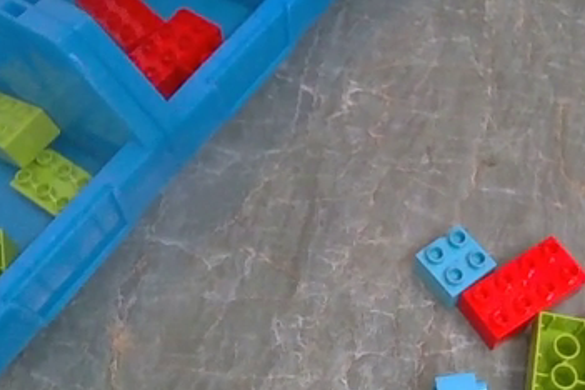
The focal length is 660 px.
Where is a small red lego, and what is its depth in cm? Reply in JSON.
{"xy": [504, 300], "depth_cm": 34.7}
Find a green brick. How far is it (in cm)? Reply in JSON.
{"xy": [564, 354], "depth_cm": 34.4}
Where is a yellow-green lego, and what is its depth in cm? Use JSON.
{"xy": [0, 124], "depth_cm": 37.1}
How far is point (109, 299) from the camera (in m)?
0.363
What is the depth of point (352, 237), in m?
0.383
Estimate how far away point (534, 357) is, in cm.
33.2
